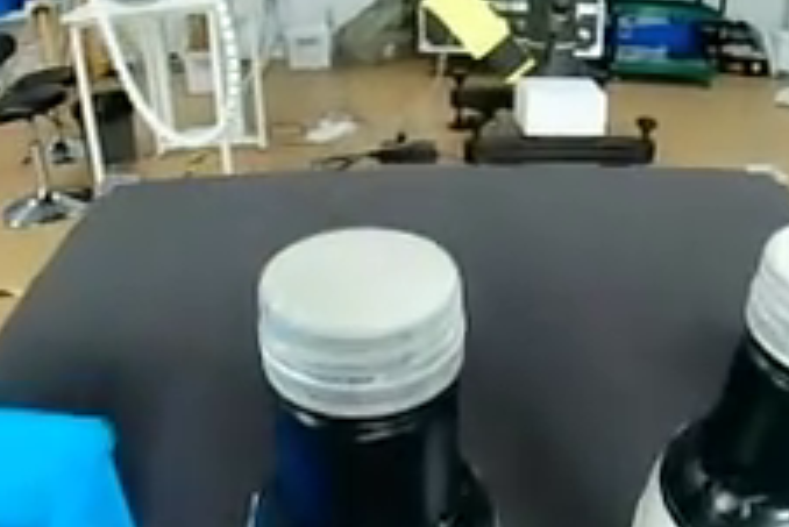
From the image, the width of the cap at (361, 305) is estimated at 3.7cm.
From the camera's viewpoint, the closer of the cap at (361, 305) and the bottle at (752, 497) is the cap.
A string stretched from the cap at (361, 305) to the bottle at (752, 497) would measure 10.5cm.
